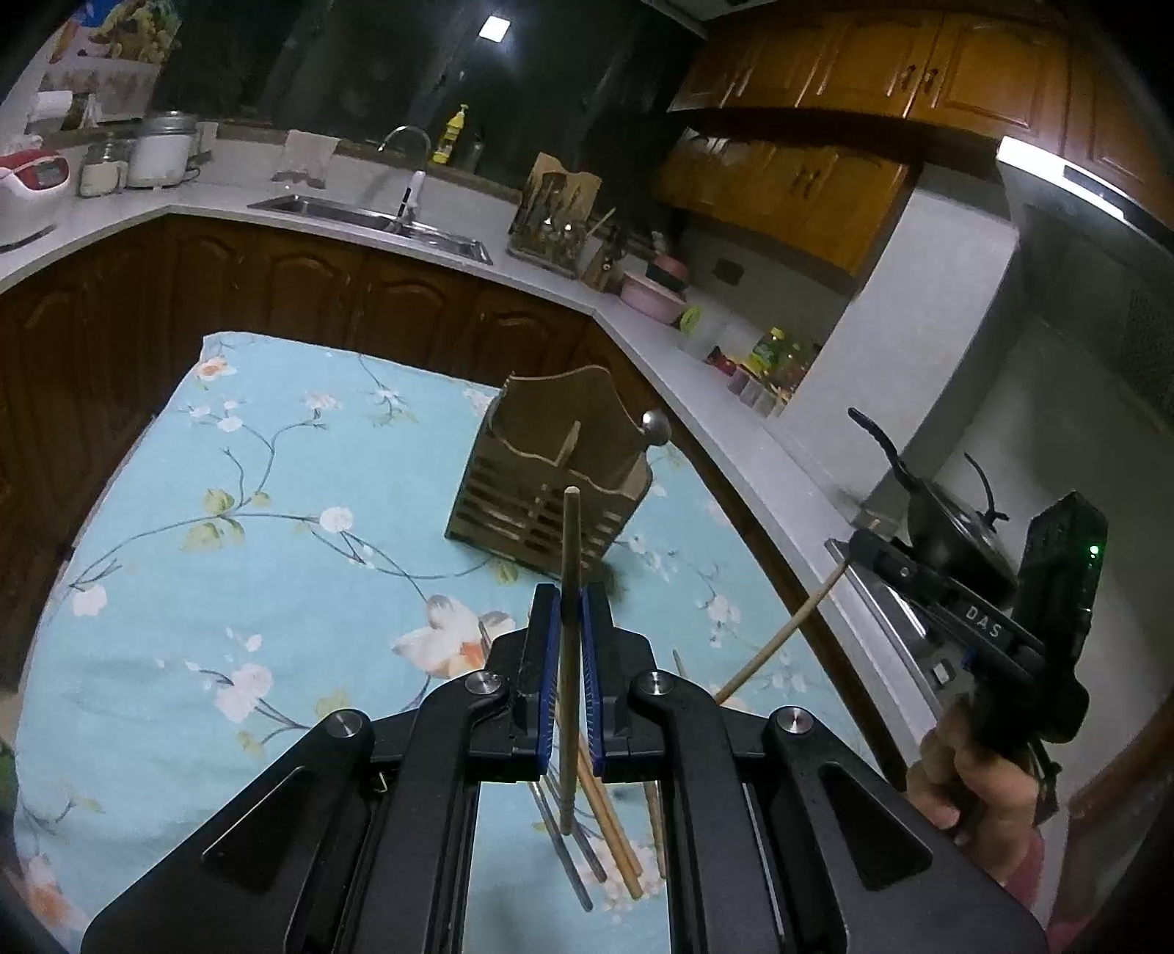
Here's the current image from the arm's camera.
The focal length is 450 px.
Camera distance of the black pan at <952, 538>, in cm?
Depth: 51.6 centimetres.
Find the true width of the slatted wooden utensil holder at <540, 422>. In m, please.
Around 0.145 metres across.
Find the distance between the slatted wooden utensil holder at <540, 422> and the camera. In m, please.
Somewhere near 0.412 metres.
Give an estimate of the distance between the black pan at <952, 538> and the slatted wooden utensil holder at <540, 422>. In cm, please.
roughly 65.8 centimetres
